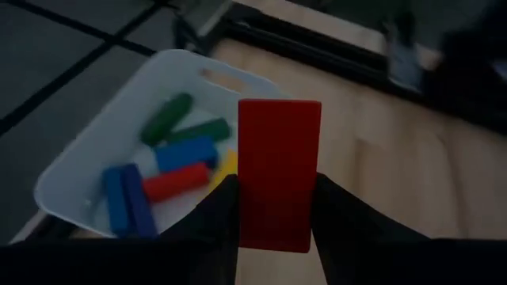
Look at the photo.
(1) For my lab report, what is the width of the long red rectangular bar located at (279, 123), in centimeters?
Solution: 2.8 cm
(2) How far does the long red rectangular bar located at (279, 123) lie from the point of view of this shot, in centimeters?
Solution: Its depth is about 9.1 cm.
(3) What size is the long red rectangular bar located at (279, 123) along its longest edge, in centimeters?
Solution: Roughly 5.8 cm.
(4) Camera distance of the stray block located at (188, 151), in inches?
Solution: About 10.6 in from the camera.
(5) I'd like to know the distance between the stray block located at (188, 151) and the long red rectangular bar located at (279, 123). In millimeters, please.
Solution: Around 194 mm.
